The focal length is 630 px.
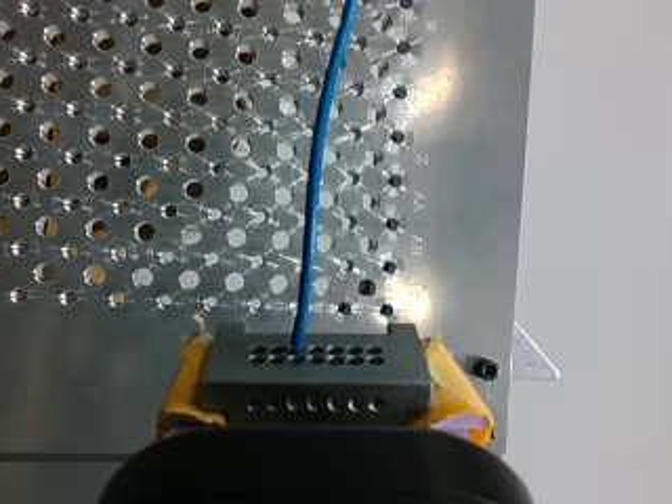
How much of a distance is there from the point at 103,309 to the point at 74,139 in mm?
73

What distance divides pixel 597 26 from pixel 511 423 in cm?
20.4

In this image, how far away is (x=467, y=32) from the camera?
11.70 inches

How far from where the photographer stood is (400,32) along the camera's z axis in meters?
0.291

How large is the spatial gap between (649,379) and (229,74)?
26.7 centimetres

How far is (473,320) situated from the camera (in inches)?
11.76

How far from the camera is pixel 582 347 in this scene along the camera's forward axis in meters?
0.337

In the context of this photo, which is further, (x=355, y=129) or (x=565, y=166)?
(x=565, y=166)

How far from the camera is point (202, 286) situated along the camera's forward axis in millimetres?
276

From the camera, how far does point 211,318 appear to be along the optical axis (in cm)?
27.7

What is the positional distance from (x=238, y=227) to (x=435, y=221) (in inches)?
3.58

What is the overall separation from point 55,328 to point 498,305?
0.654 feet

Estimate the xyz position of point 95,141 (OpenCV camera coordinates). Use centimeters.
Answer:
(-10.3, -4.7, 27.0)

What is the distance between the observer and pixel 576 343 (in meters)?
0.336

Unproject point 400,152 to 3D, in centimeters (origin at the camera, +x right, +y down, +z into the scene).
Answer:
(2.9, -4.5, 29.2)

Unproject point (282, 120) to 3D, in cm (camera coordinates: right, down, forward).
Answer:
(-2.4, -5.8, 28.1)

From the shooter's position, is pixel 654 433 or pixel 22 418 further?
pixel 654 433

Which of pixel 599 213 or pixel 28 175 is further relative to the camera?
pixel 599 213

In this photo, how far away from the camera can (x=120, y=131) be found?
0.269 m

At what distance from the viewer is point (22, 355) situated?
26.2cm

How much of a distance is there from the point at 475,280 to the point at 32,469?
213 millimetres
